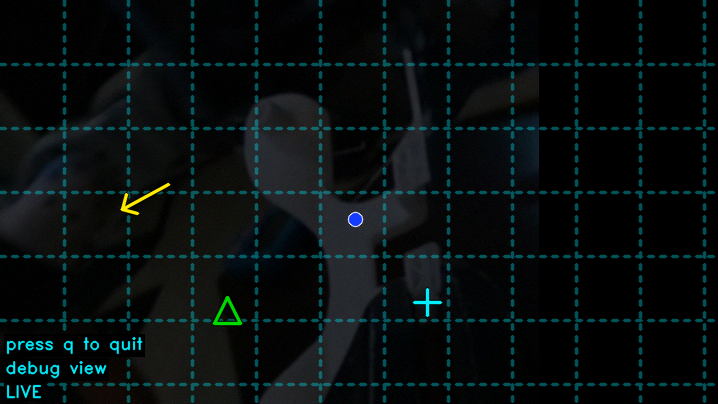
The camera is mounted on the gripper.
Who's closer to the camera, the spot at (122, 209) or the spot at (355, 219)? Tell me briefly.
The closer one is the spot at (355, 219).
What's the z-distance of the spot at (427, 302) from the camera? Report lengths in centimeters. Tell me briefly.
It's 10 cm away.
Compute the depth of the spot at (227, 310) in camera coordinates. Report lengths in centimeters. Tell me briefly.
It's roughly 47 cm from the lens.
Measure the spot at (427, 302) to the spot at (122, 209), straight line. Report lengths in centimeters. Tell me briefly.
Approximately 25 cm.
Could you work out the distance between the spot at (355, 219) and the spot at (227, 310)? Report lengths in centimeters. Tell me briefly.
Estimated: 35 cm.
